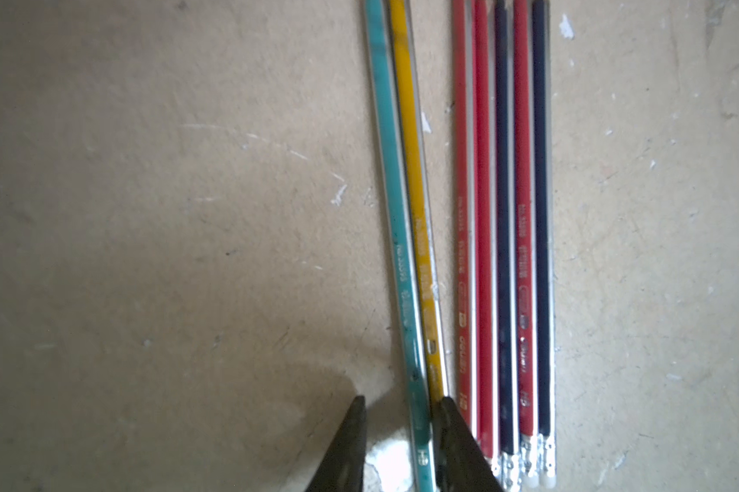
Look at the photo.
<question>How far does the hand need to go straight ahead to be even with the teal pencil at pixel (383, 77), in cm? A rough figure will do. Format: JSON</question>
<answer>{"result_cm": 5}</answer>
